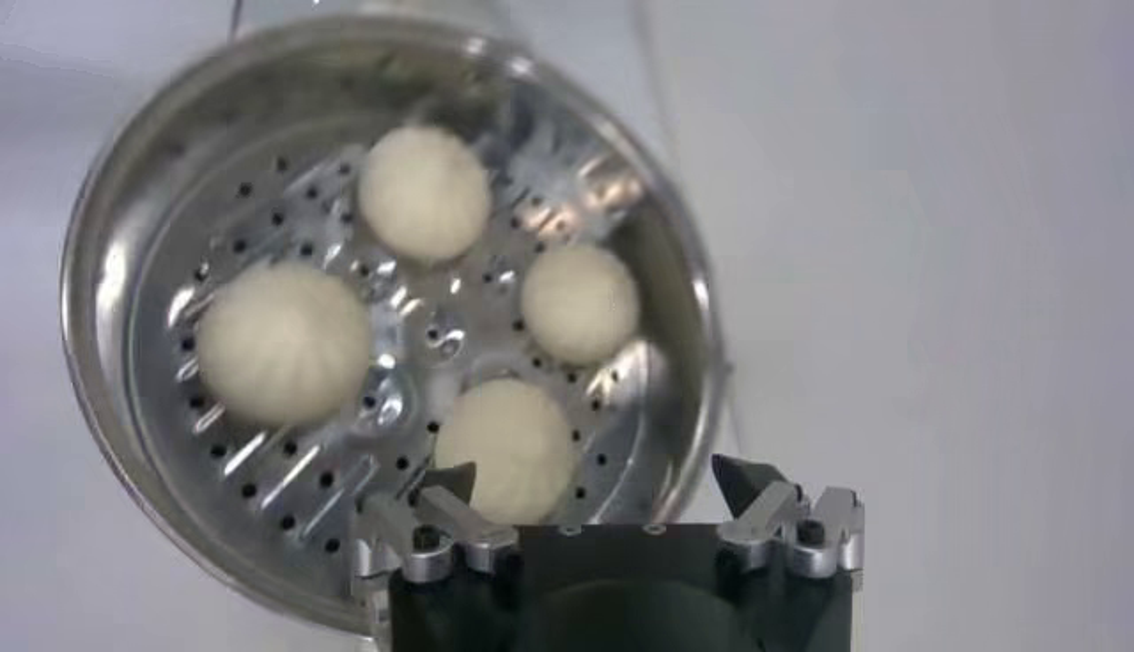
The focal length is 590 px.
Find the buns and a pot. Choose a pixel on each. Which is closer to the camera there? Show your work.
Buns: pixel (505, 449), depth: about 26.7 cm
Pot: pixel (112, 250), depth: about 23.3 cm
Compare the depths: 23.3 < 26.7
Closer to the camera: pot
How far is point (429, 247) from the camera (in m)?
0.32
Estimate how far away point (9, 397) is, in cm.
31.9
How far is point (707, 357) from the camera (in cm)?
31.9
